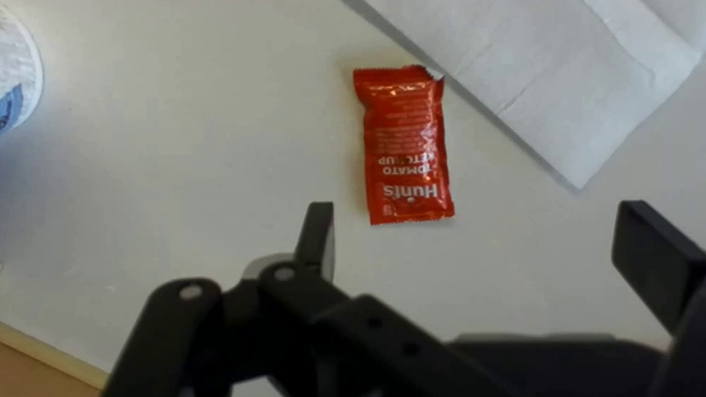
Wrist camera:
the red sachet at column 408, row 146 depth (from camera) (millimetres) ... 222
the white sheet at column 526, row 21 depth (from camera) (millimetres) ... 214
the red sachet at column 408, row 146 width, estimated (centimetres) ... 3.4
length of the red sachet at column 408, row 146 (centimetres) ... 6.7
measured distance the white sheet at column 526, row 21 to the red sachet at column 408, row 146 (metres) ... 0.070
